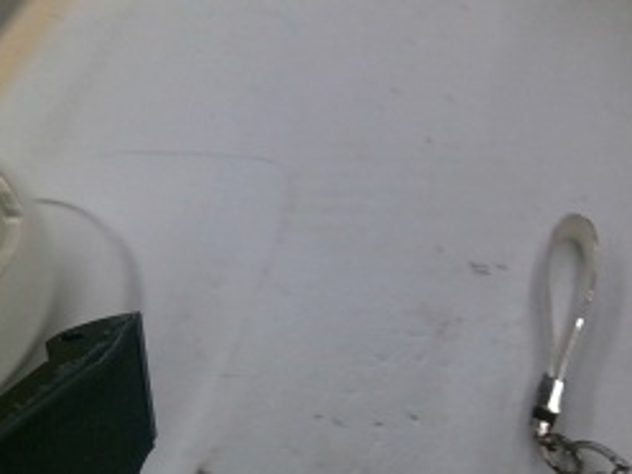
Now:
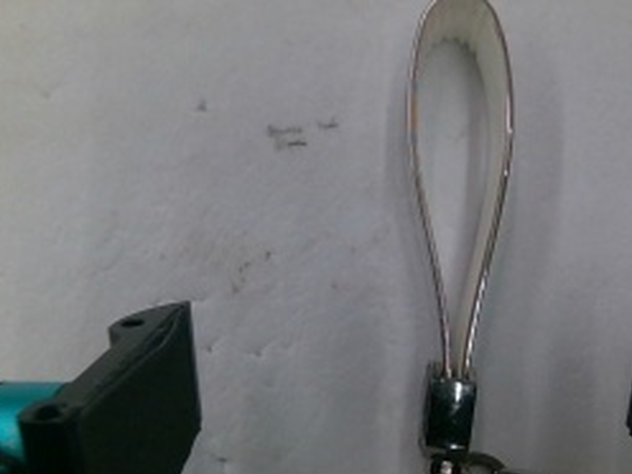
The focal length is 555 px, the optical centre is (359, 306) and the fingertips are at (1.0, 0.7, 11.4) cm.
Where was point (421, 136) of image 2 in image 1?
[550, 278]
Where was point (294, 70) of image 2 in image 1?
[489, 240]
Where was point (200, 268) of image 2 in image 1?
[422, 320]
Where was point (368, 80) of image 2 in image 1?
[526, 251]
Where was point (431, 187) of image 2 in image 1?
[552, 301]
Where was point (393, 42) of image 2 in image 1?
[541, 236]
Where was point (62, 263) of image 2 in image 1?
[350, 305]
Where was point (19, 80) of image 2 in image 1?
[352, 223]
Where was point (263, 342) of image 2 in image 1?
[449, 361]
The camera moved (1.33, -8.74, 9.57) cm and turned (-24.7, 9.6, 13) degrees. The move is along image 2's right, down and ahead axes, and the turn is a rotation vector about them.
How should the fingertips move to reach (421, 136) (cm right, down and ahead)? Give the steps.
In image 1: (550, 278)
Lens distortion: small
Without the rotation = (550, 278) rotated by (24.7, -9.6, -13) degrees = (428, -13)
Shift in y = -13 − 136 = -149 px
Pixels from centre = -13 − 306 = -319 px
Depth = (focal length × move down − pixels from centre × move ahead) / shift = (555 × (-8.74) − (-319) × 9.57) / (-149) = (-4850.7 − (-3052.83)) / (-149) = -1797.87 / (-149) = 12.1 cm
Right of the camera = (x − centre x) × depth / focal length = (421 − 359) × 12.1 / 555 = 1.4 cm
Down from the camera = (y − centre y) × depth / focal length = (136 − 306) × 12.1 / 555 = -3.7 cm
From the fingertips = (right, down, depth) − fingertips = (1.4, -3.7, 12.1) − (1.0, 0.7, 11.4) = (0.4, -4.4, 0.7) cm
If I closed now, would that point be between the fingertips? no
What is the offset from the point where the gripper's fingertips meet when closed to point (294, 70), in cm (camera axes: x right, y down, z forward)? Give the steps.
In image 1: (489, 240)
Lens distortion: small
Without the rotation = (489, 240) rotated by (24.7, -9.6, -13) degrees = (356, -50)
Shift in y = -50 − 70 = -120 px
Pixels from centre = -50 − 306 = -356 px
Depth = (focal length × move down − pixels from centre × move ahead) / shift = (555 × (-8.74) − (-356) × 9.57) / (-120) = (-4850.7 − (-3406.92)) / (-120) = -1443.78 / (-120) = 12.0 cm
Right of the camera = (x − centre x) × depth / focal length = (294 − 359) × 12.0 / 555 = -1.4 cm
Down from the camera = (y − centre y) × depth / focal length = (70 − 306) × 12.0 / 555 = -5.1 cm
From the fingertips = (right, down, depth) − fingertips = (-1.4, -5.1, 12.0) − (1.0, 0.7, 11.4) = (-2.4, -5.8, 0.6) cm
If I closed now, would that point be between the fingertips? no
